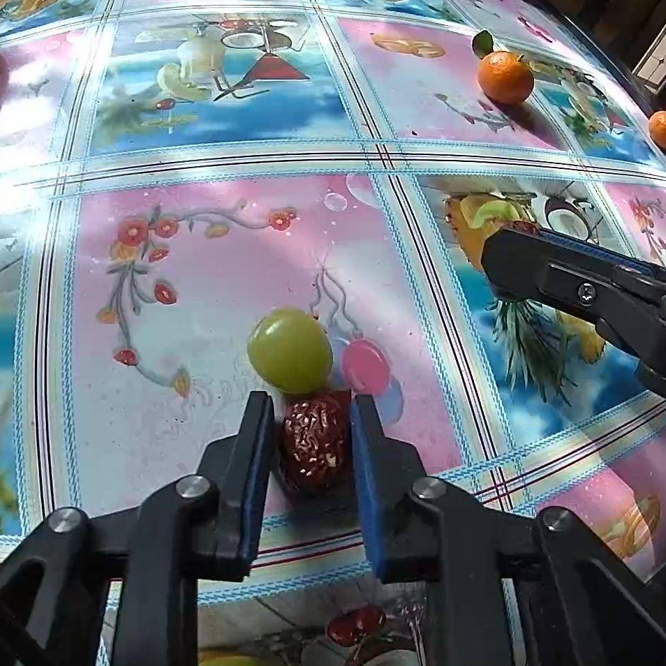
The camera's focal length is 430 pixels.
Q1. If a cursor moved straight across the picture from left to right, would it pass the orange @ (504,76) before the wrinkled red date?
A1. No

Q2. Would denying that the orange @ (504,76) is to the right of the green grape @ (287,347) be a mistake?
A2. Yes

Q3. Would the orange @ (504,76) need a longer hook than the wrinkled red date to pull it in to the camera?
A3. Yes

